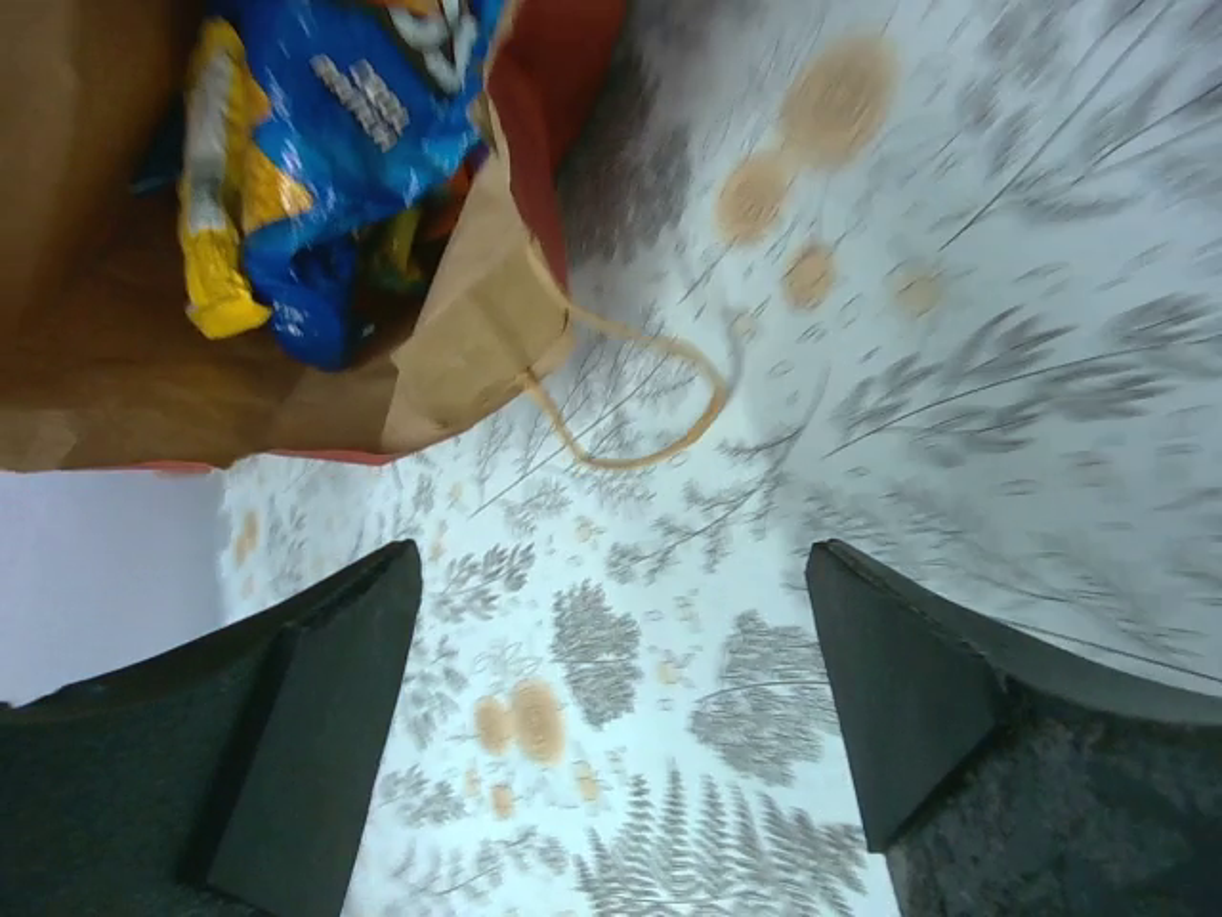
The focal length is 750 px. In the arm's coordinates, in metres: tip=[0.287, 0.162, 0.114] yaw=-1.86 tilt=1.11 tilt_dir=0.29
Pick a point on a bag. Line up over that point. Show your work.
Bag: pixel (111, 383)
Where the gripper would land: (894, 523)
Error right in the picture ≈ -0.240 m
Error up in the picture ≈ 0.050 m
Picture right, in the arm's axes = (cos(yaw), sin(yaw)) = (cos(-1.86), sin(-1.86)) = (-0.285, -0.958)
Picture up, in the arm's axes = (-sin(yaw), cos(yaw)) = (0.958, -0.285)
Move = error right · picture right + error up · picture up = -0.240 · (-0.285, -0.958) + 0.050 · (0.958, -0.285) = (0.116, 0.216) m
Target = tip + move = (0.287, 0.162) + (0.116, 0.216) = (0.403, 0.378) m
Length of the move = √(0.116² + 0.216²) = 0.245 m
Lined up already (within 0.02 m)? 0.245 ≥ 0.02, so no
